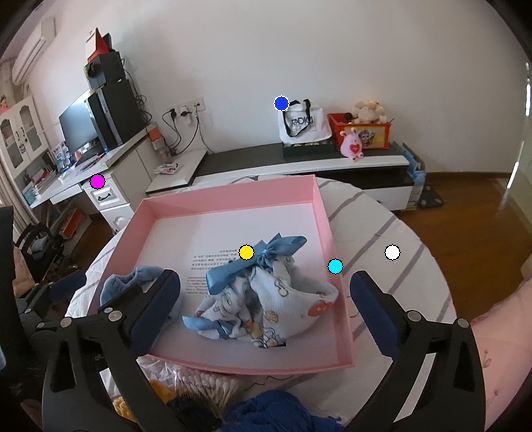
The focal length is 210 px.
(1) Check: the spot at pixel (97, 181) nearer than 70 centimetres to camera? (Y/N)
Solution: N.
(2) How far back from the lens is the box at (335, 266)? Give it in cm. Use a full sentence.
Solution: The z-distance from the camera to the box at (335, 266) is 17.9 centimetres.
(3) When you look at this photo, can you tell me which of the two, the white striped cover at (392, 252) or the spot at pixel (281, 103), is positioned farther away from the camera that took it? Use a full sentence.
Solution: Measured from the camera, the farther of the white striped cover at (392, 252) and the spot at pixel (281, 103) is the spot at pixel (281, 103).
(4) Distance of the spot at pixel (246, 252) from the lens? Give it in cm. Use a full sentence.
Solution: From the viewpoint of this photo, the spot at pixel (246, 252) is 25.5 centimetres away.
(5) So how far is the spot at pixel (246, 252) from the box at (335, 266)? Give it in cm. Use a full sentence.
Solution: The Euclidean distance from the spot at pixel (246, 252) to the box at (335, 266) measures 11.8 centimetres.
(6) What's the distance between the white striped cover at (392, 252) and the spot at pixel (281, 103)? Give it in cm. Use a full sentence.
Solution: Measured in 3D, the distance from the white striped cover at (392, 252) to the spot at pixel (281, 103) is 114.0 centimetres.
